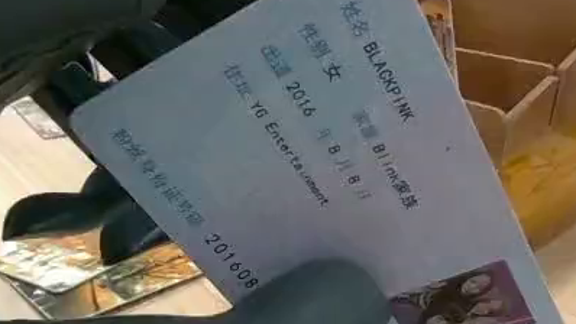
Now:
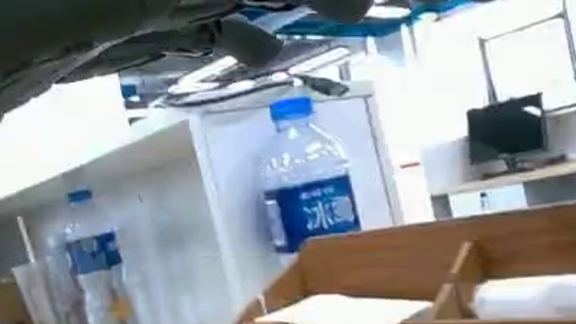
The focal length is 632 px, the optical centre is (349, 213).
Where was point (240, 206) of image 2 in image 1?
out of view
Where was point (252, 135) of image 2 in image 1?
out of view
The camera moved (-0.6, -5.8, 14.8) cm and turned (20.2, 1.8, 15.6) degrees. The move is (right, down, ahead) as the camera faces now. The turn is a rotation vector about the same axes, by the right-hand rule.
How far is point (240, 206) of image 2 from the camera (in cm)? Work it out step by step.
In image 1: out of view, so can't triangulate
Estimated depth ≈ 47.1 cm
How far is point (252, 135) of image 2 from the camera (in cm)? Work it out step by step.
In image 1: out of view, so can't triangulate
Estimated depth ≈ 47.8 cm
